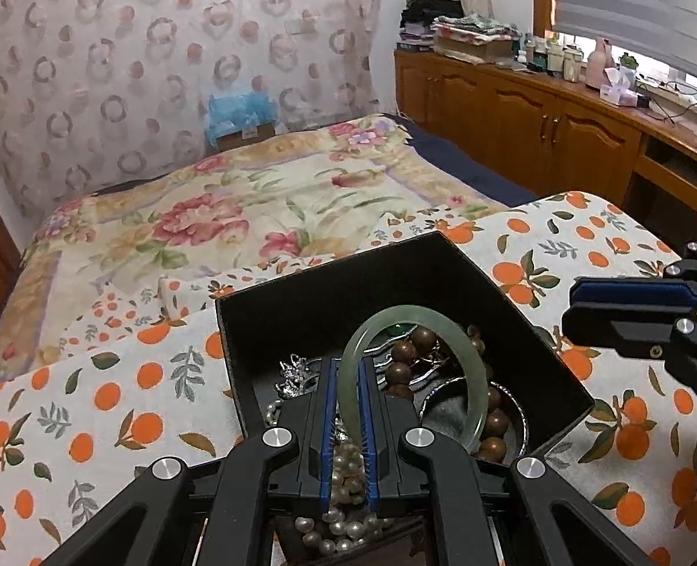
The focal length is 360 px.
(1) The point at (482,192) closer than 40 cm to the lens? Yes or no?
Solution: No.
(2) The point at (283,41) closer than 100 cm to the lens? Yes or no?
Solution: No.
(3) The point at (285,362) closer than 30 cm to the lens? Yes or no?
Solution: Yes.
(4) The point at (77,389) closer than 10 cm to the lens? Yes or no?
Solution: No.
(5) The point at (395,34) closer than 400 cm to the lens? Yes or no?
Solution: Yes.
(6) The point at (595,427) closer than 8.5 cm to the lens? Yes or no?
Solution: No.
